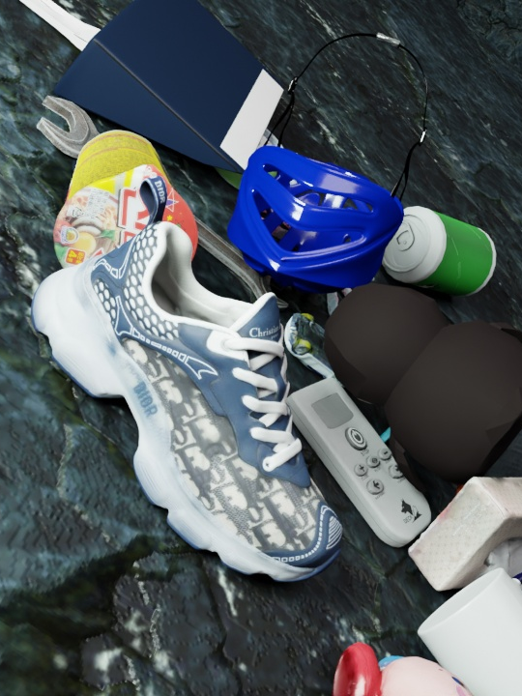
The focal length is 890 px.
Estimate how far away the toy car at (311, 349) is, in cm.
78.3
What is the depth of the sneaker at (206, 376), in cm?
57.5
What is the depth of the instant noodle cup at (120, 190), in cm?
67.2
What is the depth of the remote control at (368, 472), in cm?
73.3
